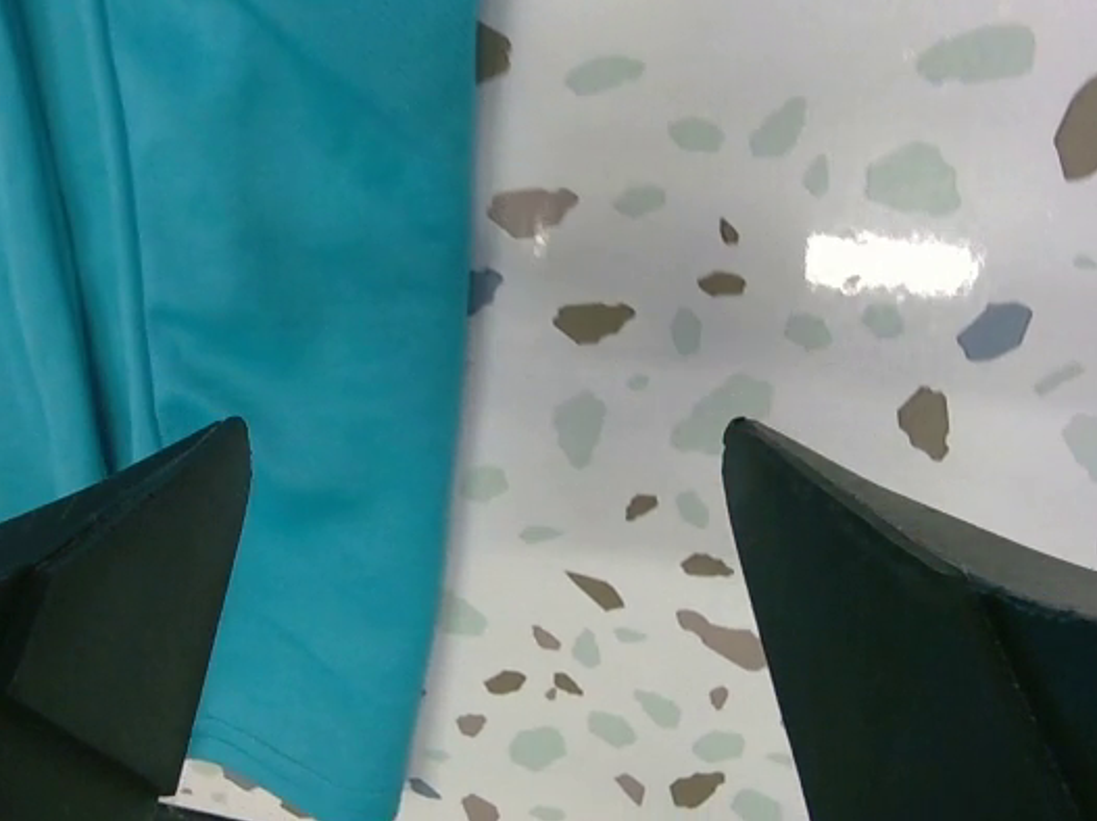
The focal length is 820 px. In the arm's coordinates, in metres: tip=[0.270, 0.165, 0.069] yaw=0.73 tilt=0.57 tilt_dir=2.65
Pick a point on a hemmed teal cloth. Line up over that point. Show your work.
Hemmed teal cloth: pixel (144, 94)
Where the gripper would land: (538, 335)
Error right in the picture ≈ -0.096 m
Error up in the picture ≈ 0.058 m
Picture right, in the arm's axes = (cos(yaw), sin(yaw)) = (cos(0.73), sin(0.73)) = (0.745, 0.667)
Picture up, in the arm's axes = (-sin(yaw), cos(yaw)) = (-0.667, 0.745)
Move = error right × picture right + error up × picture up = -0.096 × (0.745, 0.667) + 0.058 × (-0.667, 0.745) = (-0.110, -0.021) m
Target = tip + move = (0.270, 0.165) + (-0.110, -0.021) = (0.160, 0.144) m
Distance to move = √((-0.110)² + (-0.021)²) = 0.112 m
Lined up before the move (within 0.02 m)? 0.112 ≥ 0.02, so no
